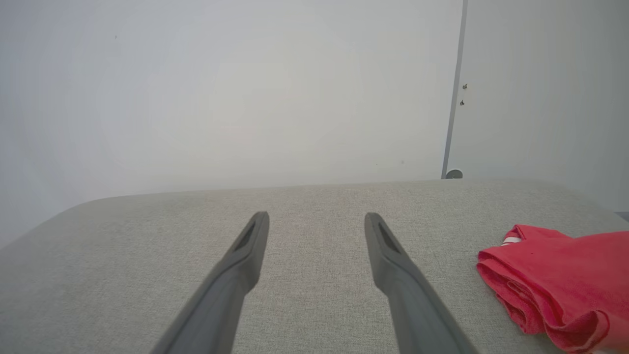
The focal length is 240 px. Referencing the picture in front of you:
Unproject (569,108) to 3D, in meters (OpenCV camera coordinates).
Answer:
(0.590, -0.158, 0.530)

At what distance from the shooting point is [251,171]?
0.688m

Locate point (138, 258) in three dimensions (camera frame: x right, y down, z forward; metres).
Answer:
(-0.240, 0.112, 0.325)

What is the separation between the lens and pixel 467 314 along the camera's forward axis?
20.6 centimetres

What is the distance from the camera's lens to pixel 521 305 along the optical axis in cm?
18.9

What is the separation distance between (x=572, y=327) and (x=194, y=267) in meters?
0.356

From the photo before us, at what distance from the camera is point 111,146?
2.239ft

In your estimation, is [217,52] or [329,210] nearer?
[329,210]

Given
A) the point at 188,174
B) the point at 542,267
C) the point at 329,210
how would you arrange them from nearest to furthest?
the point at 542,267 < the point at 329,210 < the point at 188,174

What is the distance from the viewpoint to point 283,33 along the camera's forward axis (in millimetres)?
522

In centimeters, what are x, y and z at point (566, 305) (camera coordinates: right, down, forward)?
(18.9, 9.6, 16.9)

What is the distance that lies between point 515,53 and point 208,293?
2.272ft

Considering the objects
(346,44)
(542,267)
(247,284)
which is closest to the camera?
(247,284)

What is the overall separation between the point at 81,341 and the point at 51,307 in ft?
0.297

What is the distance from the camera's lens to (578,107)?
0.527m

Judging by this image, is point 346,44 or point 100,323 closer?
point 100,323

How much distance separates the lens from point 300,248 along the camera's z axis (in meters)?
0.301

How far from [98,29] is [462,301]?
0.853 metres

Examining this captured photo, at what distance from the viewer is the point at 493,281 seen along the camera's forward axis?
0.726 ft

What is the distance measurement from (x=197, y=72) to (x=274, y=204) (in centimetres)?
40.2

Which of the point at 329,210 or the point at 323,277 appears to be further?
the point at 329,210

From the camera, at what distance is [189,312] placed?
6.2 centimetres

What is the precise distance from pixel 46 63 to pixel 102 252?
602 millimetres
